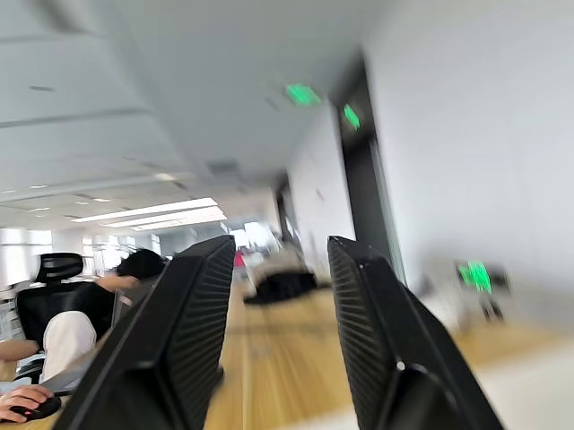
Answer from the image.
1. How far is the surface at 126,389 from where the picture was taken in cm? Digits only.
5.0
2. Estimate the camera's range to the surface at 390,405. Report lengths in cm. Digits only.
5.7
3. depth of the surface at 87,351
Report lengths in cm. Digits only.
99.9
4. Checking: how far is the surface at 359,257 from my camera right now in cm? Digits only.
7.4
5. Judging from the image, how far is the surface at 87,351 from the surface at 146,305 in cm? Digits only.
125.3
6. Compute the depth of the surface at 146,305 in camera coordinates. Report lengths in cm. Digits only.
6.1
